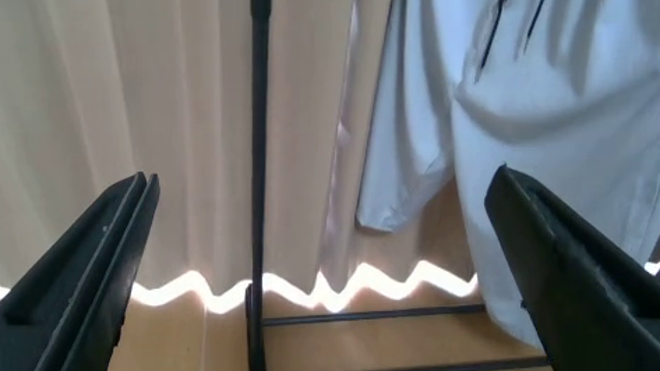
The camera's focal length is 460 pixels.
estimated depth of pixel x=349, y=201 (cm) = 99
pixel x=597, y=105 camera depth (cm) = 60
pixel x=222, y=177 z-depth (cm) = 91
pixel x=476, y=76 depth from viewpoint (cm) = 71
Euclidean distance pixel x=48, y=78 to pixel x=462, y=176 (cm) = 74
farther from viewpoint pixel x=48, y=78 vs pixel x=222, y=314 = pixel x=222, y=314
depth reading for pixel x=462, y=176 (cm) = 78
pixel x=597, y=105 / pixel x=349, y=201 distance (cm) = 50
